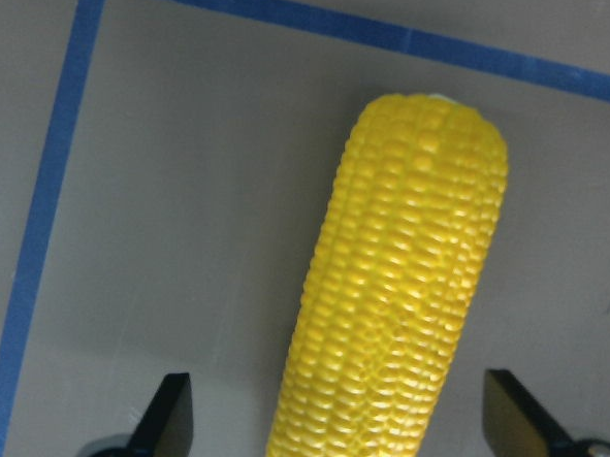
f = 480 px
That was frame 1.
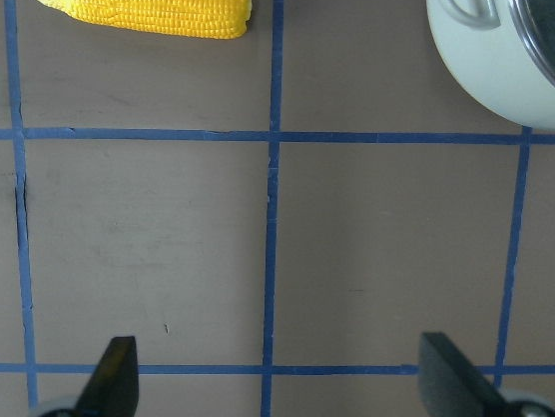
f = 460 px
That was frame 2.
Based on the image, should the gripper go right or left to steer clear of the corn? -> Right
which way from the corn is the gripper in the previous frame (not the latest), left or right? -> Left
